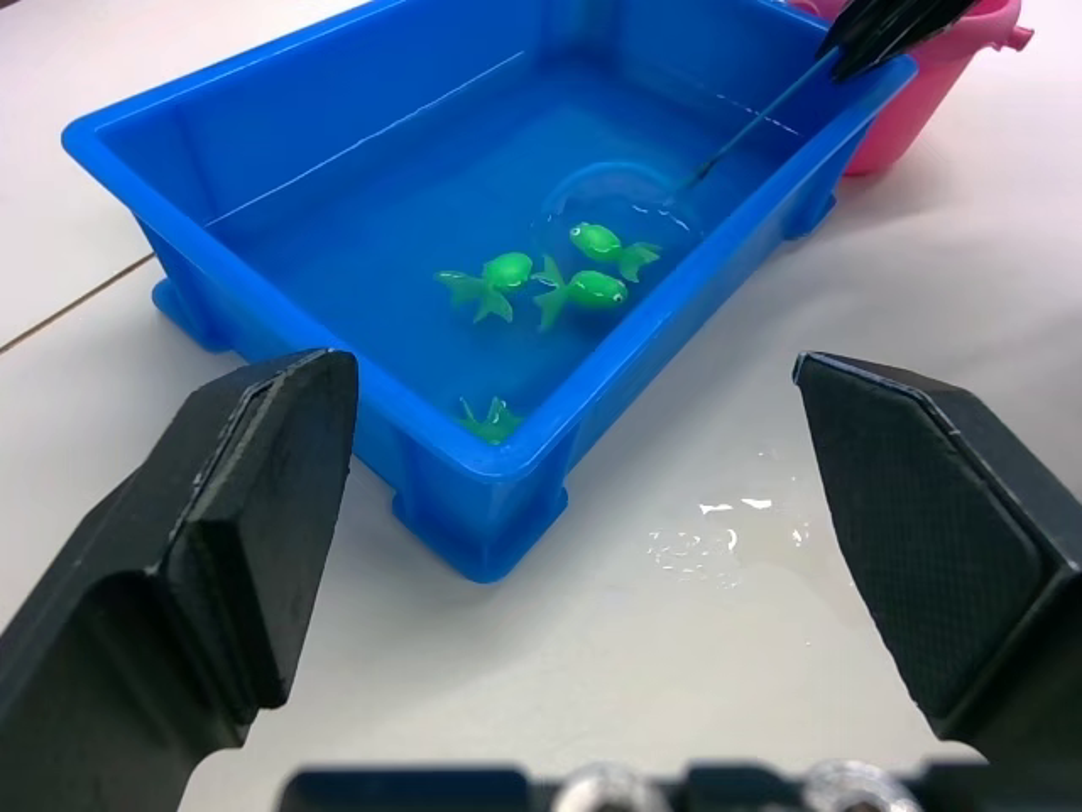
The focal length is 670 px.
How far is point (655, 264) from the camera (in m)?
0.284
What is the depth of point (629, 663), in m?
0.204
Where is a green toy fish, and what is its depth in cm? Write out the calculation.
Location: (595, 241)
Edges: (570, 236), (644, 264)
Apparent span = √((644 - 570)² + (264 - 236)²) = 79 px
Physical span ≈ 3.4 cm
Distance from the camera = focal length · physical span / apparent span = 670 · 3.4 / 79 = 28.8 cm
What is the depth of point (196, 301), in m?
0.232
